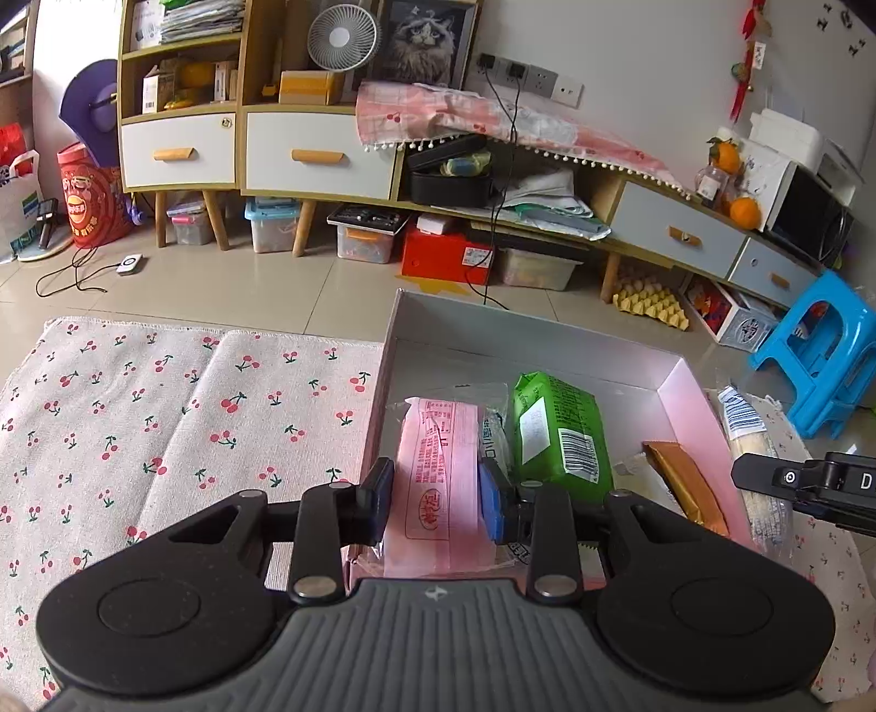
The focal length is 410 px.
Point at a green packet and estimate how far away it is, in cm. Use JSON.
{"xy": [558, 424], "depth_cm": 21.0}
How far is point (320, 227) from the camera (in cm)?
101.4
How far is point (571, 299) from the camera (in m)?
1.072
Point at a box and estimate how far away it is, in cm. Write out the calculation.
Location: (451, 258)
Opposite edges: (403, 248), (491, 259)
Span in pixels = √((491 − 403)² + (259 − 248)²) = 89 px
Physical span ≈ 21.9 cm
Depth = focal length × physical span / span in pixels = 410 × 21.9 / 89 = 100.9 cm
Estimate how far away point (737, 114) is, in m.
0.837
